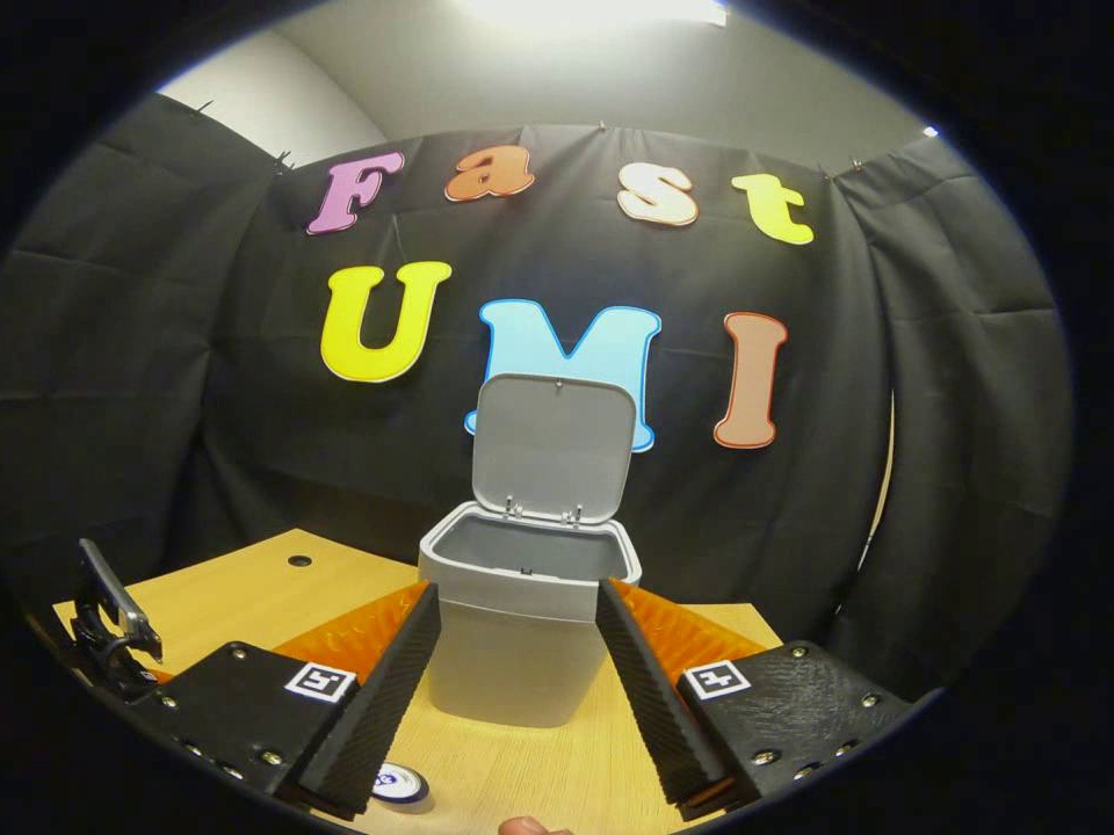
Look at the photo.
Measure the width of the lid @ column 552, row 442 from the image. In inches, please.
7.2 in

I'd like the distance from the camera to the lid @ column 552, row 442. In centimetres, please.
42.0 cm

